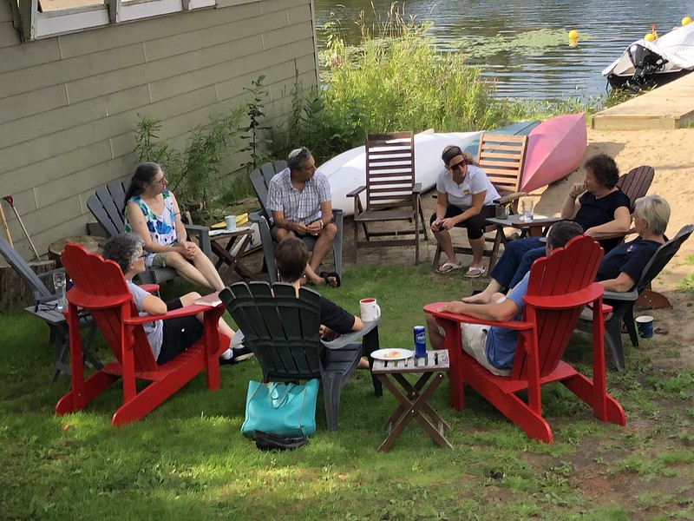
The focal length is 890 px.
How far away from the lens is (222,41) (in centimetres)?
979

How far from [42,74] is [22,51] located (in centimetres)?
26

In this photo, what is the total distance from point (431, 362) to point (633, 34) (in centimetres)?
2306

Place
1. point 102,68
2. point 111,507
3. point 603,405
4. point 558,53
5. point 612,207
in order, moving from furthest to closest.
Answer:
1. point 558,53
2. point 102,68
3. point 612,207
4. point 603,405
5. point 111,507

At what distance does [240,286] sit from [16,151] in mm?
3633

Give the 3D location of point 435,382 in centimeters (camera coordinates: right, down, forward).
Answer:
(43, 59, 435)

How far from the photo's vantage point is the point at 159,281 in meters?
6.70

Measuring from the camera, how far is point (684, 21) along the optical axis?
891 inches

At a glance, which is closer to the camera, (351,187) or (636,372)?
(636,372)

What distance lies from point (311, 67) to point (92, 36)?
3.99m

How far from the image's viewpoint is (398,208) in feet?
30.3

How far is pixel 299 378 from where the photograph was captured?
15.4ft

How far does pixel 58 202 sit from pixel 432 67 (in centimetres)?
792

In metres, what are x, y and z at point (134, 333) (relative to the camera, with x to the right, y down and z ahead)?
(-1.16, 0.40, 4.89)

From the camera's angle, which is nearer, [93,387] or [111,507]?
[111,507]

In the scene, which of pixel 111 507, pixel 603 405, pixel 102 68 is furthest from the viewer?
pixel 102 68

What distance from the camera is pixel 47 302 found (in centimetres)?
583

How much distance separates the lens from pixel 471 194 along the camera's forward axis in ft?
25.4

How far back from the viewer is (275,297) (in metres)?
4.44

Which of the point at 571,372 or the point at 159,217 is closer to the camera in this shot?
the point at 571,372

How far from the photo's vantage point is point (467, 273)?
25.1 ft

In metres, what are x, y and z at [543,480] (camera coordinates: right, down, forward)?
(0.88, 0.98, 3.99)

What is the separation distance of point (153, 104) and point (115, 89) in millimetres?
553
